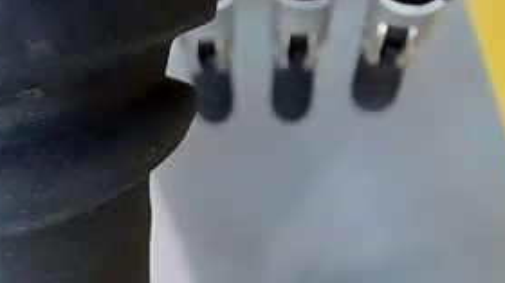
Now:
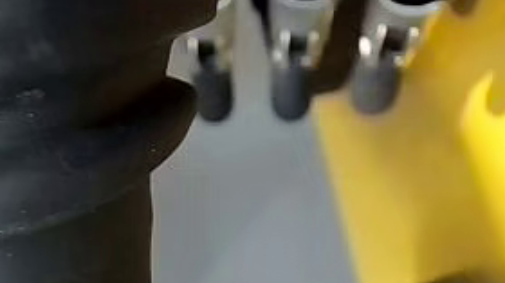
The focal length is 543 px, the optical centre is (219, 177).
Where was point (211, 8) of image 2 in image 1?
on the gripper
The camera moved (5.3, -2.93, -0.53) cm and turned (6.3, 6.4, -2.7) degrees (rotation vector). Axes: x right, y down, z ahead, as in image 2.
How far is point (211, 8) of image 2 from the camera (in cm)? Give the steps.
In image 1: it moves with the camera, so can't triangulate
Depth by eye ≈ 7.0 cm
